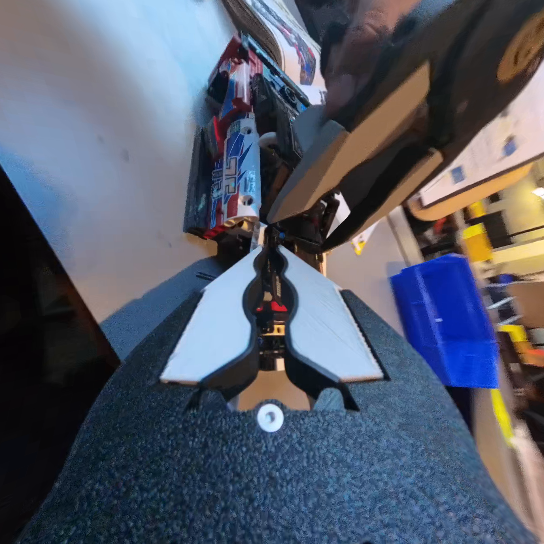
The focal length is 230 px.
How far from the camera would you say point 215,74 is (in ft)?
0.684

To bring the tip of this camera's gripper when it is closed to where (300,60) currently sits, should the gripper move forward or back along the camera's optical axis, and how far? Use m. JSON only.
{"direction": "forward", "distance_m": 0.170}

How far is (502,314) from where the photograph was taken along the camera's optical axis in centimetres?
161.8

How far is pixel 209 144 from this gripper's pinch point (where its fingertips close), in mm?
107

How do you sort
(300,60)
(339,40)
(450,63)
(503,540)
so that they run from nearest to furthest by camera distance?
(503,540), (450,63), (339,40), (300,60)

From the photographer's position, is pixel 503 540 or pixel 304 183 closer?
pixel 503 540

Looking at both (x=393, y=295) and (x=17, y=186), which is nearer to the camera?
(x=17, y=186)

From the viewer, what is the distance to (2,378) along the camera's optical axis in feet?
0.331

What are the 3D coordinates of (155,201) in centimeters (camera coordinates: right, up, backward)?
(-8.0, 4.9, -15.7)

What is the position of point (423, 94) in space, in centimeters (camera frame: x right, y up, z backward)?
(7.2, 8.5, -10.9)

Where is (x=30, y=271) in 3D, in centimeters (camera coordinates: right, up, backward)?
(-11.5, 0.0, -10.8)

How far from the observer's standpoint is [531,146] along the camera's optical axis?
448 millimetres

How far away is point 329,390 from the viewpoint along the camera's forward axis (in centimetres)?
6.1

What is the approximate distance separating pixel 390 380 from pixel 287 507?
0.040 meters

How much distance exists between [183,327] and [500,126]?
0.671m

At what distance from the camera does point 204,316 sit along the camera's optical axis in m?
0.084

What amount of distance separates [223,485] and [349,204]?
183mm

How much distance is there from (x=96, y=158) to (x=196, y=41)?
19.2 centimetres

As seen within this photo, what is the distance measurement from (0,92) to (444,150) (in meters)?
0.251

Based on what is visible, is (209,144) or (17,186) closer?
(17,186)

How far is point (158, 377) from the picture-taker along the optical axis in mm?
64

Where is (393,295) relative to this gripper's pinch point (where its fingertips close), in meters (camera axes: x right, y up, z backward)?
(0.233, -0.058, -0.283)

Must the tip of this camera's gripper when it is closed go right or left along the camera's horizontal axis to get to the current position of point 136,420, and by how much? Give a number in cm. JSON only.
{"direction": "left", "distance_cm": 3.2}

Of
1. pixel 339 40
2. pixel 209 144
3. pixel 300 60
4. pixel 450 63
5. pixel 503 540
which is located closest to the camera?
pixel 503 540

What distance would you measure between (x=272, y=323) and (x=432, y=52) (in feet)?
0.516

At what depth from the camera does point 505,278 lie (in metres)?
3.683

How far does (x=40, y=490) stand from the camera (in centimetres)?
10.8
